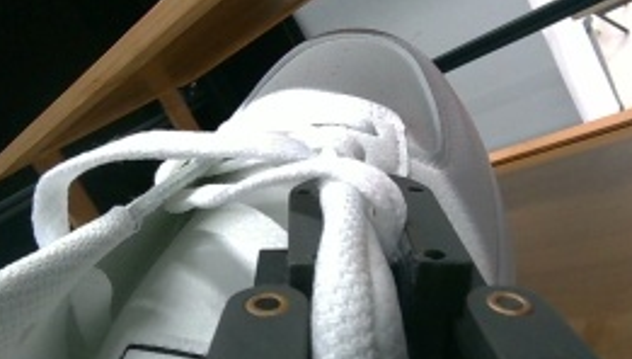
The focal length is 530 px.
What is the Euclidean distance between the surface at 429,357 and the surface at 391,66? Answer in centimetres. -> 12.6 cm
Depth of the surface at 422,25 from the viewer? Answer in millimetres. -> 1803 mm
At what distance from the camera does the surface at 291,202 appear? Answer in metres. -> 0.106 m
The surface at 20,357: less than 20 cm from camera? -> yes
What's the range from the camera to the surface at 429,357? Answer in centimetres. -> 8.3 cm
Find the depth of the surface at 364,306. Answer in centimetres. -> 7.5 cm
